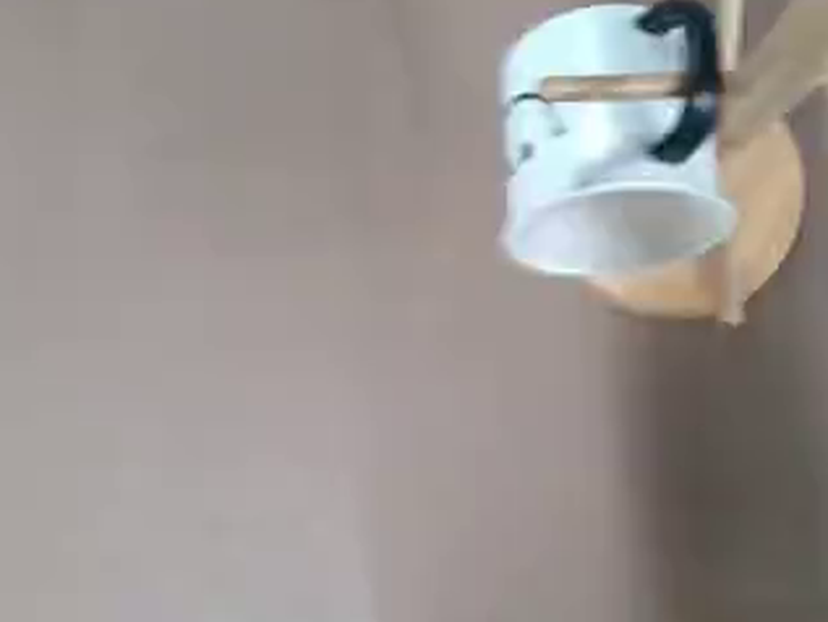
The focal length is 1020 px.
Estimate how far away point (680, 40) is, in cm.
40.3
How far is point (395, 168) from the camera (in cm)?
60.5
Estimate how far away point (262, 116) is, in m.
0.604
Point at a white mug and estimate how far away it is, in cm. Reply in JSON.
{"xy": [615, 194], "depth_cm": 39.9}
